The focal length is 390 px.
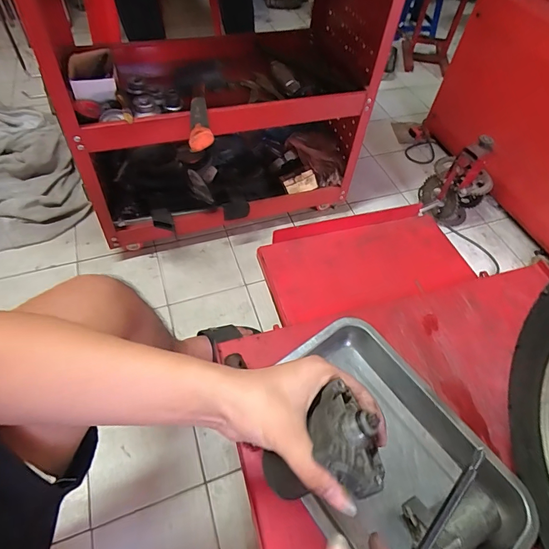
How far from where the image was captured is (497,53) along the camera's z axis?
1.123 metres

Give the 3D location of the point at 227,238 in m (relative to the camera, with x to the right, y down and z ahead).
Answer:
(-0.132, -0.105, 1.098)

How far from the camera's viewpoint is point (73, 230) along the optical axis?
107.1 cm

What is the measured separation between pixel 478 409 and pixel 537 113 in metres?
0.978

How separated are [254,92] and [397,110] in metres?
0.913

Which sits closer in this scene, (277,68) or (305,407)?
(305,407)

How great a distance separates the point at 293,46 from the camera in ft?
3.598

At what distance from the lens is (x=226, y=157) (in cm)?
115.4

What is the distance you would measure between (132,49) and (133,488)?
0.983 m

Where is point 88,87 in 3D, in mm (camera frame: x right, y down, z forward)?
(-384, -390, 785)

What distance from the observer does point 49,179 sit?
3.563ft

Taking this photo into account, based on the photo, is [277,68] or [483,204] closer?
[277,68]

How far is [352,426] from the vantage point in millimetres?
302

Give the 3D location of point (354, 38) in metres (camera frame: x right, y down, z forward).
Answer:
(0.200, -0.588, 0.916)

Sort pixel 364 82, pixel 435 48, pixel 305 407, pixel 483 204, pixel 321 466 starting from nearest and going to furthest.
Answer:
pixel 321 466
pixel 305 407
pixel 364 82
pixel 483 204
pixel 435 48

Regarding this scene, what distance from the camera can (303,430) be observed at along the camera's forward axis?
0.306 m

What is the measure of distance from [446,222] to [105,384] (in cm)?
112.2

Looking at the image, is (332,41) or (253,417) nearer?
(253,417)

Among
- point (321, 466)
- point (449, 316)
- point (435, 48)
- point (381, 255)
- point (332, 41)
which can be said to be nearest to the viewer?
point (321, 466)

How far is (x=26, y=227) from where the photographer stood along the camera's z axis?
41.66 inches

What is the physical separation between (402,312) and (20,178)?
1121 millimetres

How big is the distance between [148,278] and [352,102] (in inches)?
26.19

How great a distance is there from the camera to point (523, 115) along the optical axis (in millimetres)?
1122
